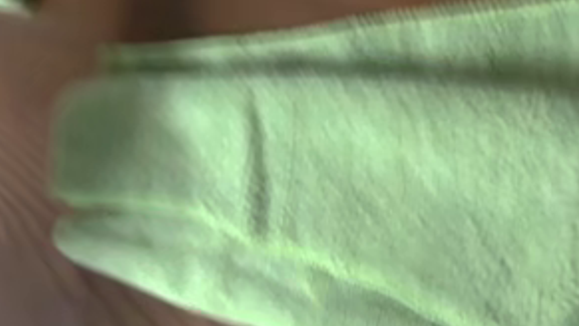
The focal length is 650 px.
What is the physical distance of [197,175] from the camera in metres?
0.293

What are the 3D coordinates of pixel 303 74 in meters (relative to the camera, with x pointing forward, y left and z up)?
(0.259, -0.006, 0.035)

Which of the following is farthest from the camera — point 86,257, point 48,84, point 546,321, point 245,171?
point 48,84

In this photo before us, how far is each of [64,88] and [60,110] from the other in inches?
0.70

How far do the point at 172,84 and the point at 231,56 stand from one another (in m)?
0.036

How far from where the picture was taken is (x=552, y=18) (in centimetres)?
19.3

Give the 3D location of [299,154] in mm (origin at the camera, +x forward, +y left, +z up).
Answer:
(255, -4, 4)

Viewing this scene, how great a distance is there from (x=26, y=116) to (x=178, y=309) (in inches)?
8.36

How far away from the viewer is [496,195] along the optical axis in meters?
0.201

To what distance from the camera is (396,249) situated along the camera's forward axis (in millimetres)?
225

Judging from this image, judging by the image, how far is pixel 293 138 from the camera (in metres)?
0.257

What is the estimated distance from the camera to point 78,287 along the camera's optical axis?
38.1cm

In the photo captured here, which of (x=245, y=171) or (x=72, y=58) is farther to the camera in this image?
(x=72, y=58)

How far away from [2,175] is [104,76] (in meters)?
0.148

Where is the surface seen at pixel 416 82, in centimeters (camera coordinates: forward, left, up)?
(22.5, -4.5, 2.8)

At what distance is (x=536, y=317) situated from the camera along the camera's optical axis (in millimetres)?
189

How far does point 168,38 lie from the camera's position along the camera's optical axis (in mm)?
338

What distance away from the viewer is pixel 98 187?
13.94 inches

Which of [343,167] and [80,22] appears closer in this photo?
[343,167]

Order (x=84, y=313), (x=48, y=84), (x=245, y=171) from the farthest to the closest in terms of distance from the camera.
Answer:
(x=48, y=84) > (x=84, y=313) > (x=245, y=171)

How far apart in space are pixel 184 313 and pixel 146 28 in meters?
0.153

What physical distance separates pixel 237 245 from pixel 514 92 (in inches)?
5.29

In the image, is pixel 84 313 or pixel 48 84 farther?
pixel 48 84
